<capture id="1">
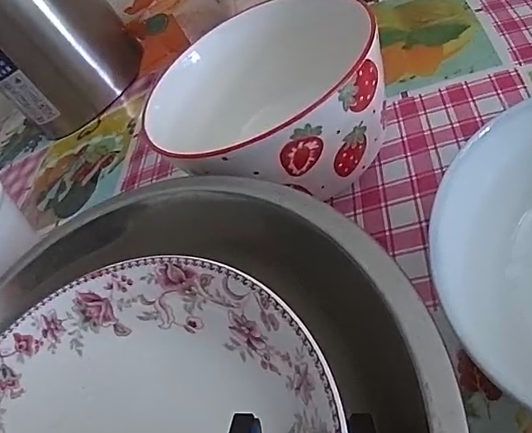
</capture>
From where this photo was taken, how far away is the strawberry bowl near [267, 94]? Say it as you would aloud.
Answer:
Twenty-seven centimetres.
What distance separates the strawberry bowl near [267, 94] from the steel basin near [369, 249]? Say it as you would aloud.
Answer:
Sixteen centimetres.
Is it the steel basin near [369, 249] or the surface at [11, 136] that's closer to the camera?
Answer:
The steel basin near [369, 249].
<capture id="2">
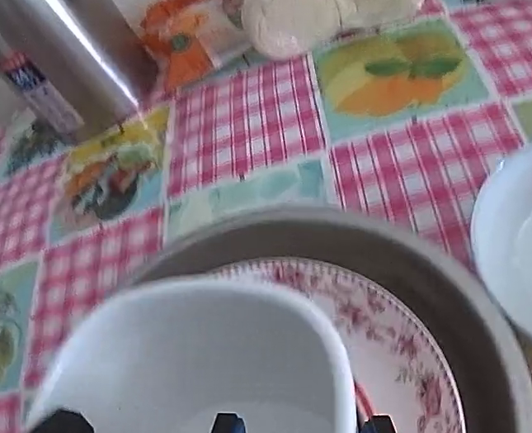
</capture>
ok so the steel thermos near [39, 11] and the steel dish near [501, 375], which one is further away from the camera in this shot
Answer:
The steel thermos.
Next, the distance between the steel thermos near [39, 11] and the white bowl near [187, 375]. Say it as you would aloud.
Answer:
Thirty-five centimetres.
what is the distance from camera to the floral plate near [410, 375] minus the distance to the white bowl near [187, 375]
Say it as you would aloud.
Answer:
Three centimetres.
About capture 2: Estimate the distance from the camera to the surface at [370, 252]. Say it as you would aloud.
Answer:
Twenty-two centimetres.
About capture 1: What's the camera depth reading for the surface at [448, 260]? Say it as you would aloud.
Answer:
Thirteen centimetres.
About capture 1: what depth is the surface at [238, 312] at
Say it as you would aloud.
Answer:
Fifteen centimetres.
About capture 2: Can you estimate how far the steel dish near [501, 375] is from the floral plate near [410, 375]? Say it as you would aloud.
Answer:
Four centimetres.
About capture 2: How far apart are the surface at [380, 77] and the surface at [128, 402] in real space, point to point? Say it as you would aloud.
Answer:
Twenty-nine centimetres.
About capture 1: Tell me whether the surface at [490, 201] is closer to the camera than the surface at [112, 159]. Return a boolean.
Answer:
True
